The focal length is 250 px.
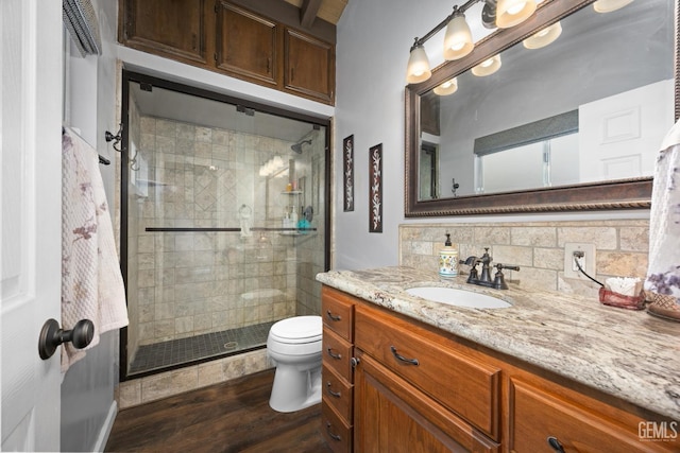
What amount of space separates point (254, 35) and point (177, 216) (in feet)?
5.31

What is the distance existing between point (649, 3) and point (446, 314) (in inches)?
45.3

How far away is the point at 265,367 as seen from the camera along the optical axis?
2.05 m

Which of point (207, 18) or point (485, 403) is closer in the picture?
point (485, 403)

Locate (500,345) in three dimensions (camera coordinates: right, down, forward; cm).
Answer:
(36, 26, 56)

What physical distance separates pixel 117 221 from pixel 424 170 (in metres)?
1.89

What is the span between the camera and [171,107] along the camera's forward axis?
6.54 ft

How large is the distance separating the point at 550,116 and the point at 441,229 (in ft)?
2.18

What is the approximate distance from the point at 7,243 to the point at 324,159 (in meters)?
2.18

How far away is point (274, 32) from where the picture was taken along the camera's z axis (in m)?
2.08

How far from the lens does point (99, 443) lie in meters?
1.23

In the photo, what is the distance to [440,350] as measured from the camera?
0.70m

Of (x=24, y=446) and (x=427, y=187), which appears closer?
(x=24, y=446)

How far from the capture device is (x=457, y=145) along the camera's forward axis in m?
1.34

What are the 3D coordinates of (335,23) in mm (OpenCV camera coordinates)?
(-45, -1892, 2361)

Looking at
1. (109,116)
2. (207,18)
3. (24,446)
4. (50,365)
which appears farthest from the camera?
(207,18)

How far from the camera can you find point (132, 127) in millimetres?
1718

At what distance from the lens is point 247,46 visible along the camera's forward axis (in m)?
1.96

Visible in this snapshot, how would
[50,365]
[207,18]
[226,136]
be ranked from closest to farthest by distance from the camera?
[50,365] < [207,18] < [226,136]

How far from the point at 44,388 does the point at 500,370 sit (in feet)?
3.08

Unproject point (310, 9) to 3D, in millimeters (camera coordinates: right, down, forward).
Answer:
(-240, -1789, 2080)

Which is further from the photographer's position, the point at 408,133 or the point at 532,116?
the point at 408,133

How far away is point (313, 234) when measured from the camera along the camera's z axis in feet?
8.40
